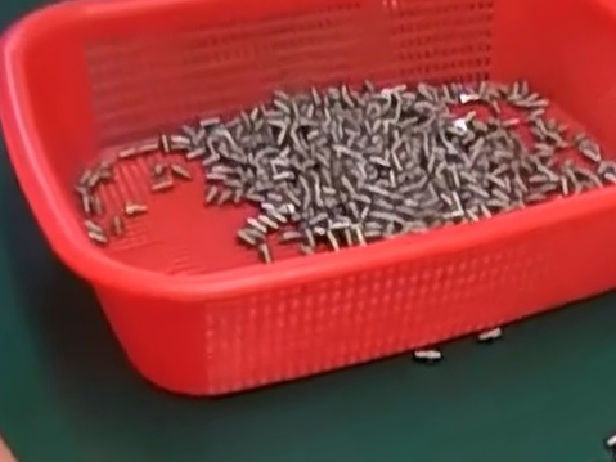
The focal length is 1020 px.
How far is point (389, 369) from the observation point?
0.393 metres

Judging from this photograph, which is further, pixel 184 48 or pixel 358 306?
pixel 184 48

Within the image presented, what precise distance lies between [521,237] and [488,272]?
21 millimetres

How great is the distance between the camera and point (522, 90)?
0.540 metres

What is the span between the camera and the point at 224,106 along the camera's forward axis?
1.747ft

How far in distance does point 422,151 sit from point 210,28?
0.395 feet

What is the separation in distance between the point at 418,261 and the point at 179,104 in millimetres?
214

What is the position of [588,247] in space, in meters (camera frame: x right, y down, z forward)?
(0.105, 0.006, 0.377)

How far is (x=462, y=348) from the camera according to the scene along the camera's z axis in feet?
1.320

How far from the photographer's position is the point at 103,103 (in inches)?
19.54

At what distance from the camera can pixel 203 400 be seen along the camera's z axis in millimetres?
380

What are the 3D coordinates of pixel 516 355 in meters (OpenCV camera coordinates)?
(0.084, 0.050, 0.404)

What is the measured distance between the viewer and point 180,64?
20.14 inches

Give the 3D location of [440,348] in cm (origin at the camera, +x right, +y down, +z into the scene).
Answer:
(5.2, 4.6, 39.9)

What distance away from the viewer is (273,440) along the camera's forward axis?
0.366 meters

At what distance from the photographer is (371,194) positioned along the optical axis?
46.2cm

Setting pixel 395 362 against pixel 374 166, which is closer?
pixel 395 362

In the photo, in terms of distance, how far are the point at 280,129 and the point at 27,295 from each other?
0.490 ft

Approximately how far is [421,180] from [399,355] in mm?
107

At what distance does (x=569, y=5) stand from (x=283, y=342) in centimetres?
27.6

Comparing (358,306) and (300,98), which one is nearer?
(358,306)
